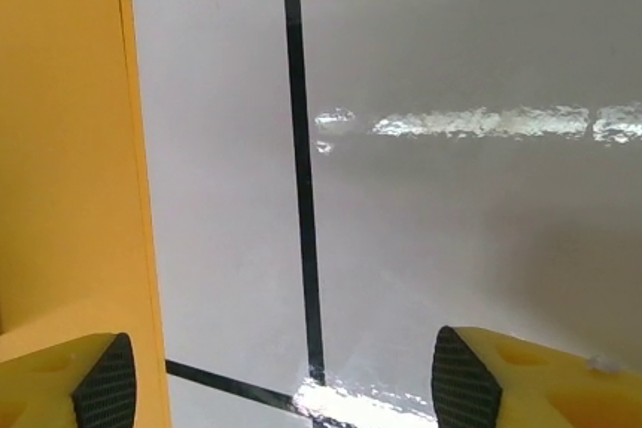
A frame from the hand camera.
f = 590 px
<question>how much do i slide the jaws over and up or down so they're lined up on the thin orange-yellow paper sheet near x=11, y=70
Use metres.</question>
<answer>left: 0.073; up: 0.019</answer>
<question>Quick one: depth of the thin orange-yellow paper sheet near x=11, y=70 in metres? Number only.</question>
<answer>0.160</answer>
